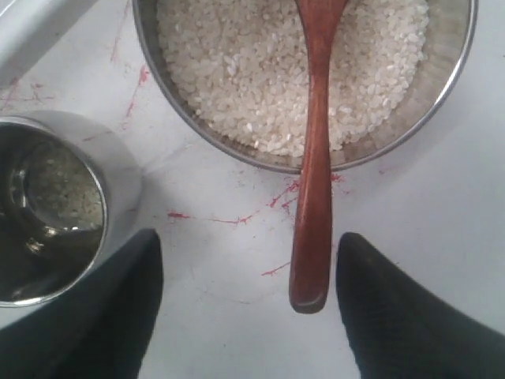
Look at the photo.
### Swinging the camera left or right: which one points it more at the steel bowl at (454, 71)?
right

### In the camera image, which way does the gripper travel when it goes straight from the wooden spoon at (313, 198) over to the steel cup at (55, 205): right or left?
left

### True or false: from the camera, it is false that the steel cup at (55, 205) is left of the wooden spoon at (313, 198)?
false

